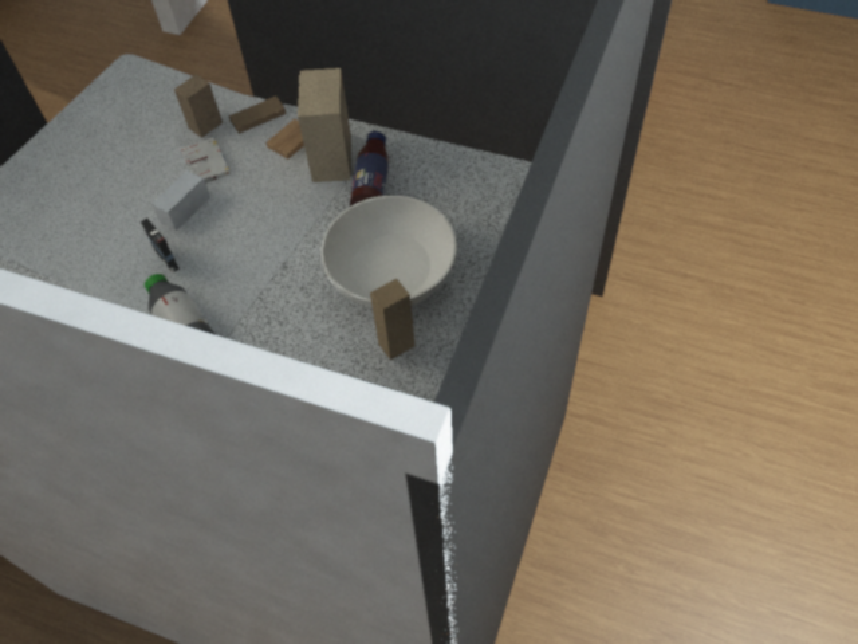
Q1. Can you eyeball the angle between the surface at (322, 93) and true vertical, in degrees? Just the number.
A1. 90

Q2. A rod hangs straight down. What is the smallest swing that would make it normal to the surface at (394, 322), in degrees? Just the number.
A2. 90

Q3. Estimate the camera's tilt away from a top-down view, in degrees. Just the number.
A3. 33

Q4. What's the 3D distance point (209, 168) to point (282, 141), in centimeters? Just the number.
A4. 11.5

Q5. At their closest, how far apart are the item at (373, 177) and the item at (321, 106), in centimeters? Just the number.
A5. 0.9

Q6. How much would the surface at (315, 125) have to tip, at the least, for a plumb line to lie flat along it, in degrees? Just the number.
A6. 0

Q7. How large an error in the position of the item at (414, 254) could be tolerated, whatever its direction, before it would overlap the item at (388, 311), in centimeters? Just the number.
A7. 1.1

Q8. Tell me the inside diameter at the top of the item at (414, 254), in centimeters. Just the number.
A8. 17.3

